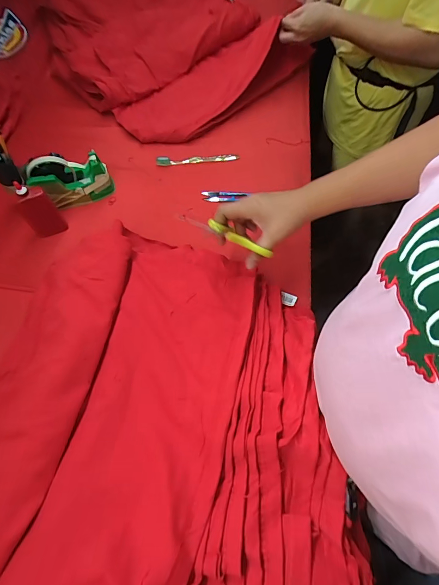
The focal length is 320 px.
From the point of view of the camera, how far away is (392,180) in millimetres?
417

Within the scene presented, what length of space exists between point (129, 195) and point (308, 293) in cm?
41.5

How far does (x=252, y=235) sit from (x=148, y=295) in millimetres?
206

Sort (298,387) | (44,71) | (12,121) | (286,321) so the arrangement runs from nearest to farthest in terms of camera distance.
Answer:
(298,387) → (286,321) → (12,121) → (44,71)

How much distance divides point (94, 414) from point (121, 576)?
174 mm

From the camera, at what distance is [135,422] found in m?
0.414

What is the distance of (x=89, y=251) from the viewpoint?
19.15 inches

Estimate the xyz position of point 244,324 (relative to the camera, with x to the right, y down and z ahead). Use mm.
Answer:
(38, 48, 474)

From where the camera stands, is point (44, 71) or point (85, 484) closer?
point (85, 484)

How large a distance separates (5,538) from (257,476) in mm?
295

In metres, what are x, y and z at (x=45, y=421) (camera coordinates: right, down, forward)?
(-0.221, 0.164, 0.401)

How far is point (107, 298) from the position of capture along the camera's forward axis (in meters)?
0.461

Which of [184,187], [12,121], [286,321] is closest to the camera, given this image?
[286,321]

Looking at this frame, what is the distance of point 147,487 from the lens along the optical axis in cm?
37.6

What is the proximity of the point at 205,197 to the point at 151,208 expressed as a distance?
115 mm

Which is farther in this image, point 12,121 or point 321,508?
point 12,121

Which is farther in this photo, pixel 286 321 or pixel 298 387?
pixel 286 321

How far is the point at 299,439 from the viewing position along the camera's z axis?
0.399 m

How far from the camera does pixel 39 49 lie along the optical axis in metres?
0.826

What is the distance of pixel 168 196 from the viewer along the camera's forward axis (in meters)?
0.663

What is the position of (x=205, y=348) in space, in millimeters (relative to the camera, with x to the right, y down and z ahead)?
(-21, 82, 458)

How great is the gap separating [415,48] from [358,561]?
856mm

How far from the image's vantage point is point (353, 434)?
309 millimetres
